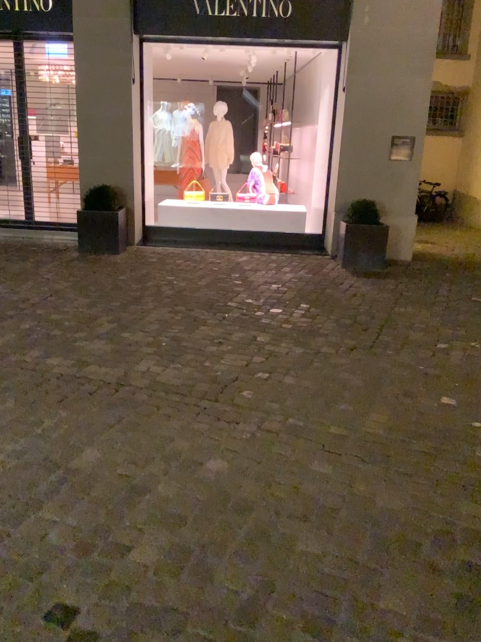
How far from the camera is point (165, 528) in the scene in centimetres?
211

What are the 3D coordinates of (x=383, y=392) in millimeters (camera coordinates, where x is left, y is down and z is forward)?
(-845, 424, 3389)

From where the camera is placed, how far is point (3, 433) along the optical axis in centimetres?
273

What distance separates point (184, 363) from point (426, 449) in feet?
5.34

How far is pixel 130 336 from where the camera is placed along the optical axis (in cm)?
419

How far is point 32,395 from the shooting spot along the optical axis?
10.4ft

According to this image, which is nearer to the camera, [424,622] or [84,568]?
[424,622]

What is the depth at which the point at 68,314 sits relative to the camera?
15.1 feet

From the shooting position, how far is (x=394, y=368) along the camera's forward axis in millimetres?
3740

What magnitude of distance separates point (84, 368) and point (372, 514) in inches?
80.4

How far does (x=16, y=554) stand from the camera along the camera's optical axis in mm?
1933

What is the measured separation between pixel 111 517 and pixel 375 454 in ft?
4.12

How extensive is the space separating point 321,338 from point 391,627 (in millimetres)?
2650

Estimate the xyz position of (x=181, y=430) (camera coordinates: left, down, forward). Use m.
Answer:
(0.30, 0.55, 2.86)

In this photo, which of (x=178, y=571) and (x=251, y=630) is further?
(x=178, y=571)

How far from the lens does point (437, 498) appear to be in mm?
2386

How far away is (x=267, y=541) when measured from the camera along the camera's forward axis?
2068 mm

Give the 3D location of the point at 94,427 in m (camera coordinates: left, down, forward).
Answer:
(0.72, 0.53, 2.83)

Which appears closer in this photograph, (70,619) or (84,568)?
(70,619)

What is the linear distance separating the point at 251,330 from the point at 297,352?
0.53 m

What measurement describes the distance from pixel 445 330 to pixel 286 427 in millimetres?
2089
